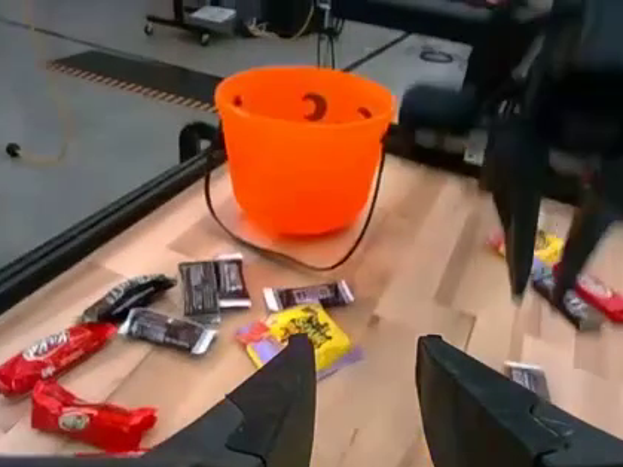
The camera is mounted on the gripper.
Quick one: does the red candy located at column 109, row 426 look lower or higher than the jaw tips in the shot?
The red candy located at column 109, row 426 is lower in the shot.
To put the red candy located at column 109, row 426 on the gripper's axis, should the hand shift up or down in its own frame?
You'd move down.
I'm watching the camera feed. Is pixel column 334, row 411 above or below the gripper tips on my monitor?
In the 2D image, pixel column 334, row 411 is below the gripper tips.
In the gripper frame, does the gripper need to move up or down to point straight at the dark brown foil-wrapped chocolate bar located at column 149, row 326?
You'd move down.
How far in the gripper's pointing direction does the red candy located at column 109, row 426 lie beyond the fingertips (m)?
Roughly 0.164m ahead of the tips.
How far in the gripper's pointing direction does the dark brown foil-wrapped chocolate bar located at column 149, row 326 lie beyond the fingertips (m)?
Roughly 0.256m ahead of the tips.
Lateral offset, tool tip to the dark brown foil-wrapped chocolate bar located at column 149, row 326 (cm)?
Close to 15.3cm to the left.
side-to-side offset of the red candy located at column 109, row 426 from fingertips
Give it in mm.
My estimate is 151mm to the left.
